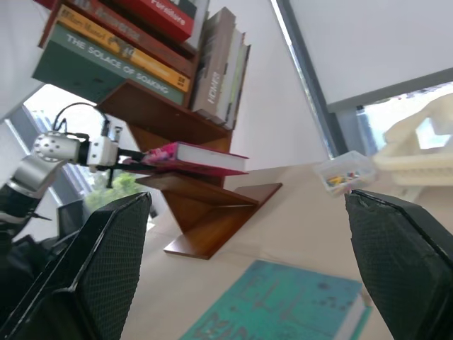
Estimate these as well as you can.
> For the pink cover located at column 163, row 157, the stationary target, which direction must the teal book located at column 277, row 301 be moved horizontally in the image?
left
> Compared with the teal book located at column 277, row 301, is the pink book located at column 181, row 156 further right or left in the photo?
left
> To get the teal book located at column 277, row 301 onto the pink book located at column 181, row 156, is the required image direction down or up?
up
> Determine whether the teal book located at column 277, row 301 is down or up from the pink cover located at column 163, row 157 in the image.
down
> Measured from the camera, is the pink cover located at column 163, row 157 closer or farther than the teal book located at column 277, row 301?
farther
